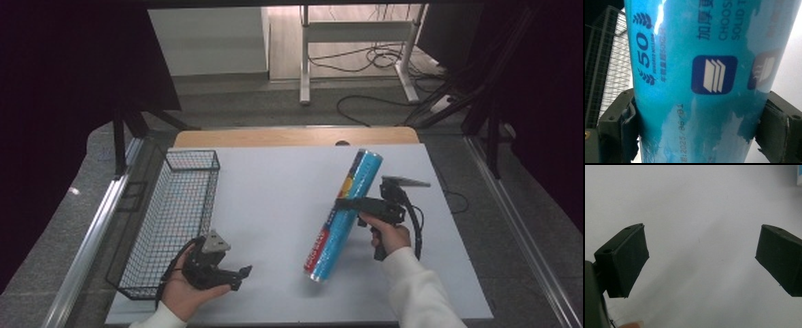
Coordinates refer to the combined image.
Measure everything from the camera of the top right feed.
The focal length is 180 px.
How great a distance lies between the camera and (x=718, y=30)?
50 millimetres

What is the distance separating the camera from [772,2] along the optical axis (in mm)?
50

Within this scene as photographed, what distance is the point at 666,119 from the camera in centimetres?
6.4

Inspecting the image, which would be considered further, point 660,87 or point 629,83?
point 629,83

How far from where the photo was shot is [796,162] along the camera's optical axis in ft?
0.25

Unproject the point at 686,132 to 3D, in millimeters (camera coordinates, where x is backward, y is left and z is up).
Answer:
(-65, 2, -18)

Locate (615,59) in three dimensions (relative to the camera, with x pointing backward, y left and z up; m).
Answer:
(-0.513, 0.226, 0.064)

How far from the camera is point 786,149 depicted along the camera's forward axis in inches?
2.88

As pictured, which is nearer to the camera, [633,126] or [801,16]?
[633,126]

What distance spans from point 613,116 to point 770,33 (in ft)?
0.20

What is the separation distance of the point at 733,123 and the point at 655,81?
0.03m

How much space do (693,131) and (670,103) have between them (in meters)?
0.01

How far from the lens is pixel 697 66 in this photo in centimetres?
5.4

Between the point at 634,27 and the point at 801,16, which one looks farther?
the point at 801,16

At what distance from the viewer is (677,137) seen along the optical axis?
66 millimetres

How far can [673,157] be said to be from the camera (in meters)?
0.07
